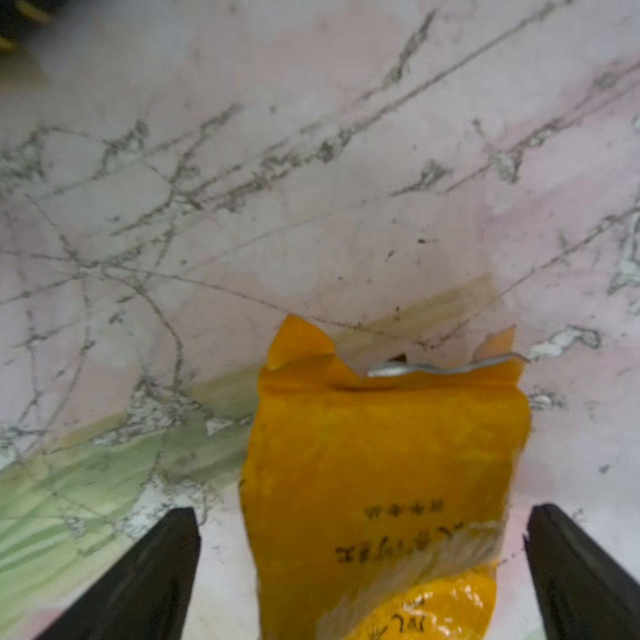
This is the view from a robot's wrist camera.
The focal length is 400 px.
**Question:** Quick one: fingertip distance to the long orange-yellow foil tea bag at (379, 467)?
**Answer:** 1.2 inches

